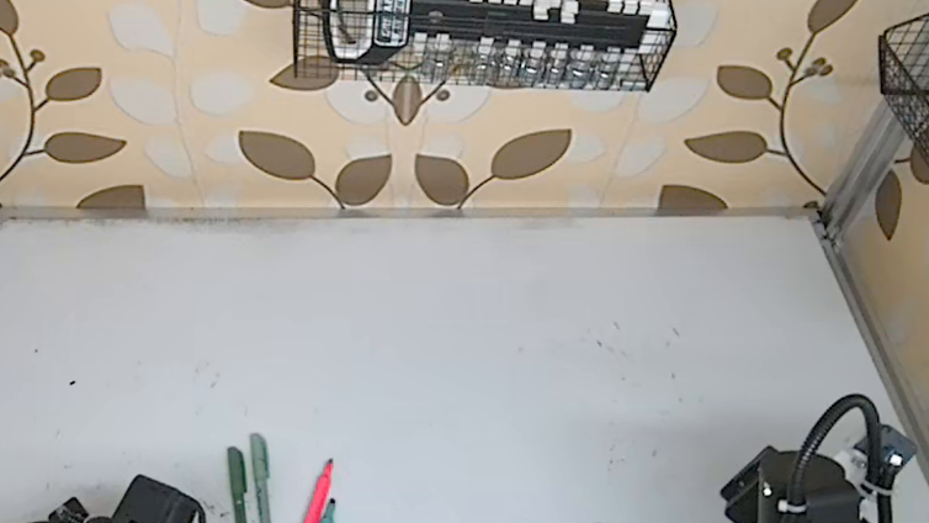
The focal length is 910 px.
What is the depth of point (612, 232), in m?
1.227
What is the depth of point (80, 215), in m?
1.254
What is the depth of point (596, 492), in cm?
94.5
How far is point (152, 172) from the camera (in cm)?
121.1
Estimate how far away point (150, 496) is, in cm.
71.2
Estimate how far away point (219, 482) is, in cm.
97.3
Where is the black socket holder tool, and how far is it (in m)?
(375, 11), 0.852 m
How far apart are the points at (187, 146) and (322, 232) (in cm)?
20.9
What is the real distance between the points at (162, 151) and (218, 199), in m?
0.103
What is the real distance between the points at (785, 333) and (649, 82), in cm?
40.1
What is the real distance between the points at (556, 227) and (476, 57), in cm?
39.0
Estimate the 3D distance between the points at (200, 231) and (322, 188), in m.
0.176
